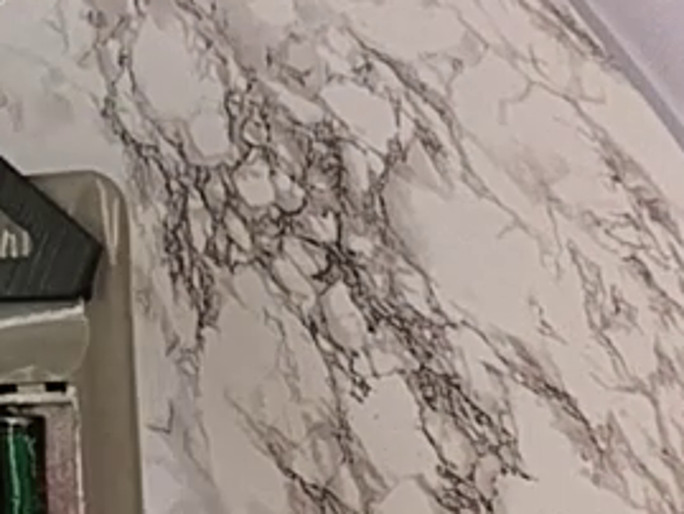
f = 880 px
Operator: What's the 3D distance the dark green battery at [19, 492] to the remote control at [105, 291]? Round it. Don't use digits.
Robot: six centimetres
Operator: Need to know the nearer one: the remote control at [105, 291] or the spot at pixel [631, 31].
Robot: the remote control at [105, 291]
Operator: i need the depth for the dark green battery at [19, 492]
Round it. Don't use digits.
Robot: twenty centimetres
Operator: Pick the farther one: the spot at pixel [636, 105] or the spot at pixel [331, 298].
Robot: the spot at pixel [636, 105]
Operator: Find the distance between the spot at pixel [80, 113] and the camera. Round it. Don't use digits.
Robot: forty-nine centimetres
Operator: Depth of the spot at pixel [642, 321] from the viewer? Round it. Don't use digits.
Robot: fifty-five centimetres
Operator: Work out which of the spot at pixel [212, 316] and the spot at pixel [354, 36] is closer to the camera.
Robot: the spot at pixel [212, 316]
